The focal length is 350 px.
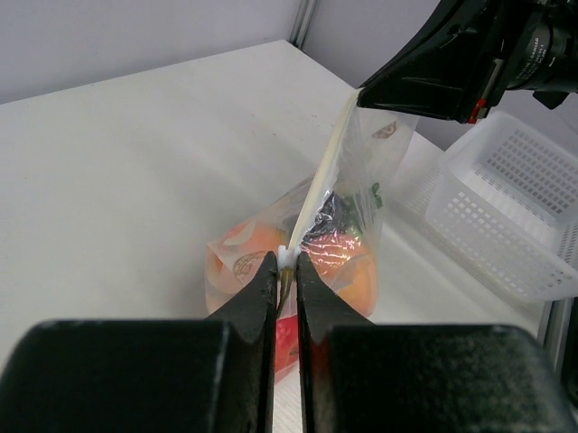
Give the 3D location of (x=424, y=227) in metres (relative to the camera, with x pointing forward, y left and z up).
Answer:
(0.542, -0.203, -0.013)

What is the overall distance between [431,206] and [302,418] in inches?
19.49

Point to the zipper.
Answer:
(321,176)

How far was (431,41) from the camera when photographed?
0.266 meters

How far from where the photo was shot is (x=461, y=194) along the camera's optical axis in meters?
0.461

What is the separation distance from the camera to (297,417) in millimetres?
74

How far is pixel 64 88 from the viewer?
0.513 m

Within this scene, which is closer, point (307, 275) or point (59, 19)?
point (307, 275)

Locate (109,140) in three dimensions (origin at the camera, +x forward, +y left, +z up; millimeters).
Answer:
(465, 242, 105)

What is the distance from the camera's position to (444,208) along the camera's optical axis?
1.646 ft

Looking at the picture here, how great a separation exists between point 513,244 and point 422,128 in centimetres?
40.5

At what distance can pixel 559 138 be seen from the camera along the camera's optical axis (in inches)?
25.51

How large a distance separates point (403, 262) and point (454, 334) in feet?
1.553

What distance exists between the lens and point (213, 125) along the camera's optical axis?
54.8cm

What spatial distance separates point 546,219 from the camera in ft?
2.178

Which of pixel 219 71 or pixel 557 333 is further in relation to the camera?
pixel 219 71

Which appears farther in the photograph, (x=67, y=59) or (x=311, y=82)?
(x=311, y=82)

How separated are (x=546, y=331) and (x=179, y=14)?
73.9 cm
